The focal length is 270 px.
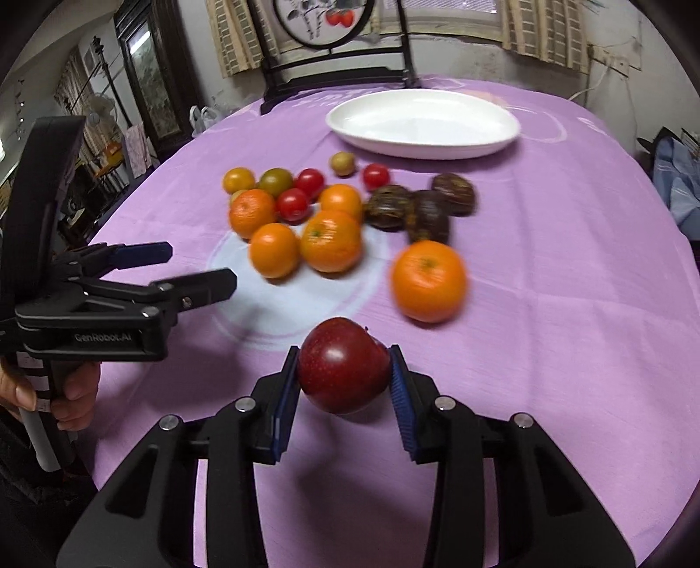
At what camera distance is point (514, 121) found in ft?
0.821

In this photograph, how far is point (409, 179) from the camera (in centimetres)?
24.2

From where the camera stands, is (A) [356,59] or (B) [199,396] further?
(A) [356,59]

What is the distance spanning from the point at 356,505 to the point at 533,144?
0.407 metres

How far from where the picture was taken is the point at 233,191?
264 millimetres

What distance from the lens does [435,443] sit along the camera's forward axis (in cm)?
6.2

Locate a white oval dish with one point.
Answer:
(345,124)

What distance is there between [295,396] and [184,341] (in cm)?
13.0

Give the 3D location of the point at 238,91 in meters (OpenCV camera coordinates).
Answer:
(-0.624, -1.117, 1.156)

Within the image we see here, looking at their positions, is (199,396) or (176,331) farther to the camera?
(176,331)

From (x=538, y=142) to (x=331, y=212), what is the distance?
1.018 feet

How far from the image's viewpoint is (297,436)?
0.410 feet

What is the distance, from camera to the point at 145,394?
149 mm

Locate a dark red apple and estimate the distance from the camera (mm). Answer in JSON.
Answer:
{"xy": [344, 365], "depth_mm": 94}

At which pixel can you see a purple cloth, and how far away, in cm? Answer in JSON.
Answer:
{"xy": [568, 306], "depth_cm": 13.2}

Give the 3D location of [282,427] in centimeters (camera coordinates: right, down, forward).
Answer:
(-1.9, 4.3, 7.2)

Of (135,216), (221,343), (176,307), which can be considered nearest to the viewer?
(176,307)

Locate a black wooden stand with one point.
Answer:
(337, 70)

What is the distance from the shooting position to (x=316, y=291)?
18.2 cm

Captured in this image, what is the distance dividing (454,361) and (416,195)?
108 mm

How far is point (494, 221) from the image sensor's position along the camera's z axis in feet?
0.623
